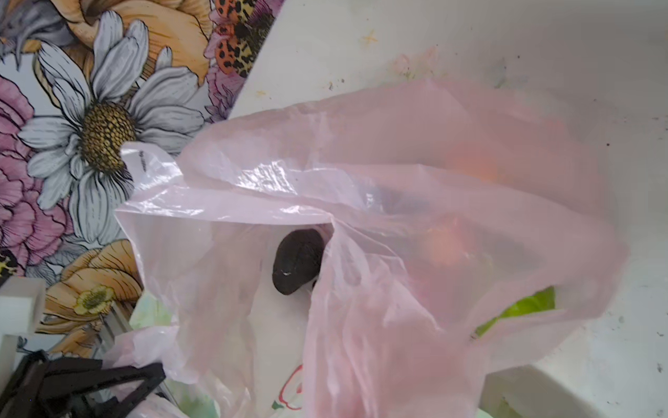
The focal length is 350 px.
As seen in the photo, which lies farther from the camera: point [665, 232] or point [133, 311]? point [133, 311]
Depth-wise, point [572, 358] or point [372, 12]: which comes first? point [572, 358]
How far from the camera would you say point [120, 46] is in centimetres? 52.1
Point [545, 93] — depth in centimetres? 36.3
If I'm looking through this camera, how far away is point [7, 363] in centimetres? 23.5
